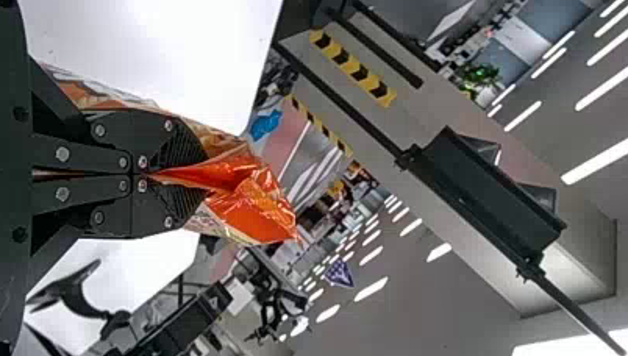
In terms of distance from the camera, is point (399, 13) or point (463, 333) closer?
point (463, 333)

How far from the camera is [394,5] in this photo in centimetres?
348.4

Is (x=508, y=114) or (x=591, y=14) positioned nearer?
(x=508, y=114)

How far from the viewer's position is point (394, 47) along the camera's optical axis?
2999 millimetres

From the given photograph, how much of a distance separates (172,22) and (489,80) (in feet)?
38.172

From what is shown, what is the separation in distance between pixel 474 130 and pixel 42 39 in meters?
2.768

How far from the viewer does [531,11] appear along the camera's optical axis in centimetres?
1174.7

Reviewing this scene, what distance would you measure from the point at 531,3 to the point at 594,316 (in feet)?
43.195

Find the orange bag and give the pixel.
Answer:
(253, 202)

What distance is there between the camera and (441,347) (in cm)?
343.4

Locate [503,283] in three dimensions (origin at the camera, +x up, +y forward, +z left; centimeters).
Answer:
(-82.7, 263.9, -148.7)

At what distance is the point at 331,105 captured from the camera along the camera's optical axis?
2.769 m

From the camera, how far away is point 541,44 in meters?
12.000

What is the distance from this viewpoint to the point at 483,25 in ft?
38.215

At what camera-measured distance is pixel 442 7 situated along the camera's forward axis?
5241 mm

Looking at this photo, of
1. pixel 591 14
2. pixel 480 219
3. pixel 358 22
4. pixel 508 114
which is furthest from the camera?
pixel 591 14

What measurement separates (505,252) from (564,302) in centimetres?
33.8

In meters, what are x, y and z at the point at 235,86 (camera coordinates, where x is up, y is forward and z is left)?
(0.193, 0.710, 0.166)
